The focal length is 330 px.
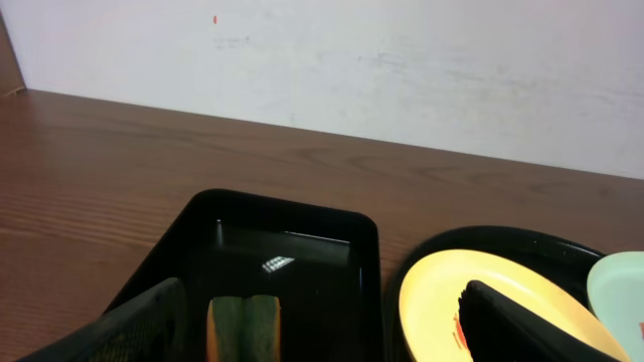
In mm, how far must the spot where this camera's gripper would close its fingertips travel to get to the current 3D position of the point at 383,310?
207

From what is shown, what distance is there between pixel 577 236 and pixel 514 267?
0.596 ft

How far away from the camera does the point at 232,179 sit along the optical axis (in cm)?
44.2

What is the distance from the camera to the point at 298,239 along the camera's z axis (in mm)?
356

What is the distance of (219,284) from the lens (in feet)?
0.96

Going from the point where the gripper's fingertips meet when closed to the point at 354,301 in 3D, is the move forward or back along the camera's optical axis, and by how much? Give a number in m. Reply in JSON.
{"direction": "forward", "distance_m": 0.202}

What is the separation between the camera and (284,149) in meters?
0.54

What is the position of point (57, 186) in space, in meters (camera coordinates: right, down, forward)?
(-0.311, 0.005, 0.377)

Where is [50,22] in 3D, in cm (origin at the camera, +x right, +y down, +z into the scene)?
(-45.4, -26.4, 53.6)

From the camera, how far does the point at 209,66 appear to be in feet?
1.85

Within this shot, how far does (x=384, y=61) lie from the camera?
54.9 centimetres

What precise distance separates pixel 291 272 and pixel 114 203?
0.22 meters

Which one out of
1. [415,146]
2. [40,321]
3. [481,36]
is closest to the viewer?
[40,321]

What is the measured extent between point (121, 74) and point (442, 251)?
1.971 ft

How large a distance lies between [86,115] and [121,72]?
96mm

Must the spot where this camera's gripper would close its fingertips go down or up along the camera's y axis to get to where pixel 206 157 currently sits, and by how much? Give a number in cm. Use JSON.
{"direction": "up", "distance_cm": 7.0}

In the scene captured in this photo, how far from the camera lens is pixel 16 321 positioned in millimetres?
241

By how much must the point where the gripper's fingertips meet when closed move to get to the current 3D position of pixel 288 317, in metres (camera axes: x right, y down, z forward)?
(-0.030, 0.080, 0.178)

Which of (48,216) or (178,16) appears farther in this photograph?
(178,16)

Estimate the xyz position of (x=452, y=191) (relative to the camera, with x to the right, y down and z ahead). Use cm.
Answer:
(19.4, 1.5, 49.6)

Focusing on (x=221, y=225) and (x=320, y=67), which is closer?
(x=221, y=225)

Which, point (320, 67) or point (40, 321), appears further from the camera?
point (320, 67)

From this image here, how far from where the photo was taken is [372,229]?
0.34 metres

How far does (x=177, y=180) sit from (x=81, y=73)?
34.9 centimetres

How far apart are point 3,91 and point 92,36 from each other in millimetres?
189

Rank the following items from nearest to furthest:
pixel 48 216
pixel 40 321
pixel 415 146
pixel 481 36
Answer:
pixel 40 321 < pixel 48 216 < pixel 481 36 < pixel 415 146

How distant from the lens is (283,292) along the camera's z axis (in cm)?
29.5
